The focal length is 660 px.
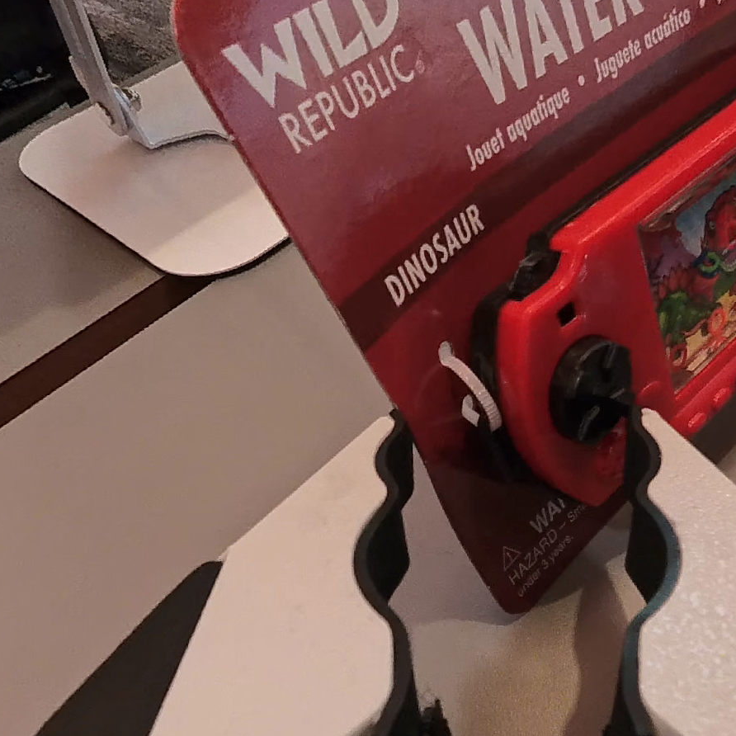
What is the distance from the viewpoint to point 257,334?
269mm

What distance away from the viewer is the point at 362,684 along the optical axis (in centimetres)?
7.1

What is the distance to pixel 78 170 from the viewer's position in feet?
1.211

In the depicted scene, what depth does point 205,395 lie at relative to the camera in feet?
0.830

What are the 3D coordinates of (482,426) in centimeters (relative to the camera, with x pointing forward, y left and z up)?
(13.7, -2.4, -1.3)

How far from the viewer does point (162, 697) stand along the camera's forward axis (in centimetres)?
7.4

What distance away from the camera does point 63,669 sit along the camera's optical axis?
0.192 metres

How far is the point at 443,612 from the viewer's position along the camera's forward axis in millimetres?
174

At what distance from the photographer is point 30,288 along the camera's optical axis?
31.9cm

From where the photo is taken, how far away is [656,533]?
3.51 inches
